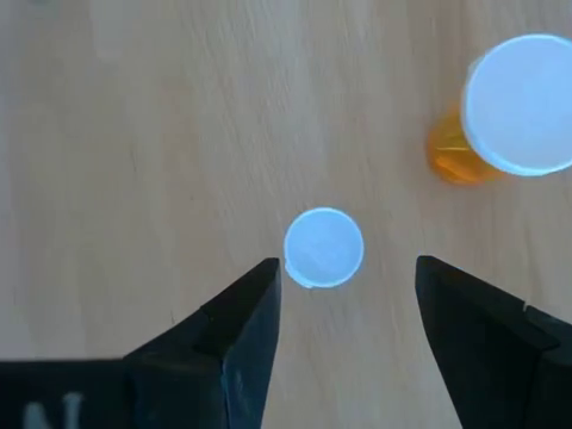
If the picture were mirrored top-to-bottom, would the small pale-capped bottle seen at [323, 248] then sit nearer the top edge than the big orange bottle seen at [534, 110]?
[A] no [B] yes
[B]
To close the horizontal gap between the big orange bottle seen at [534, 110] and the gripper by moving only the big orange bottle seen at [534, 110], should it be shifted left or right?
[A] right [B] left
[B]
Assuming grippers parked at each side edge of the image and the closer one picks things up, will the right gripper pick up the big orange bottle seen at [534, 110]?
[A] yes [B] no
[A]
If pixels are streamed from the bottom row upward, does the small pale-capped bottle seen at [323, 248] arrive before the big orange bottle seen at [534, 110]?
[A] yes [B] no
[A]
